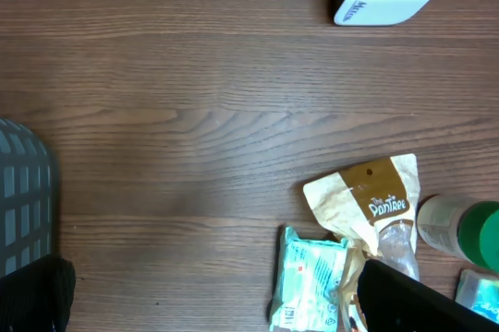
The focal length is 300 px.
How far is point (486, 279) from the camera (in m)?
0.333
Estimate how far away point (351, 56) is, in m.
0.350
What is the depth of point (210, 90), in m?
0.345
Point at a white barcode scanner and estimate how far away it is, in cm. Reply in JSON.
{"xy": [354, 14], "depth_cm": 31.9}
